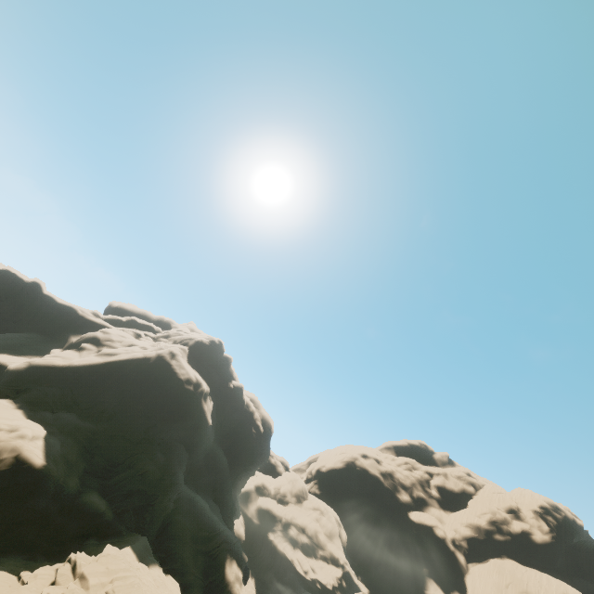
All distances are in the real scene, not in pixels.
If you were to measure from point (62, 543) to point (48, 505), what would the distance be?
374 cm

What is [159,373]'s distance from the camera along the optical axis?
42344mm

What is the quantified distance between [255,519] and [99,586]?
225ft

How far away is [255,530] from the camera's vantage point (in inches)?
2916

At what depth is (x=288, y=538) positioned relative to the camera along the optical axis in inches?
2813

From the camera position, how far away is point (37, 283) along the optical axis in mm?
47750

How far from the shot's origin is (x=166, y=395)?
134 feet

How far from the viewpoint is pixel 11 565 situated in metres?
20.4

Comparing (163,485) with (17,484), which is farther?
(163,485)

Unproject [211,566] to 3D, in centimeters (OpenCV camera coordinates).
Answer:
(-1076, 3379, 3722)

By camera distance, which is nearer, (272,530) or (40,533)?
(40,533)

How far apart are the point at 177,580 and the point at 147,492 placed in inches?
401

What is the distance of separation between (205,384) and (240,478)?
24.6 metres

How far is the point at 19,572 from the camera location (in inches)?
772

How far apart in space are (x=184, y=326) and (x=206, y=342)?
25.2 meters

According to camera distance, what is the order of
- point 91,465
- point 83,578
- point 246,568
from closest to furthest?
point 83,578 → point 91,465 → point 246,568

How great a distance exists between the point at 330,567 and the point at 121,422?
2345 inches

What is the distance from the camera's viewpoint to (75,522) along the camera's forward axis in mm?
26609

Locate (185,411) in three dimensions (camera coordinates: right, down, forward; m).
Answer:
(-15.67, 16.06, 41.62)

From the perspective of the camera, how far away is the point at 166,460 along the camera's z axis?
37844mm

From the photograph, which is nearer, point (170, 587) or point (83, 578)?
point (83, 578)

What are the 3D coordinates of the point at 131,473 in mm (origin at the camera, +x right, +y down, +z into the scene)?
(-18652, 19906, 33438)

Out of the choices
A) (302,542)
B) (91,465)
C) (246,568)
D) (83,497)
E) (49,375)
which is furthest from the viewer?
(302,542)
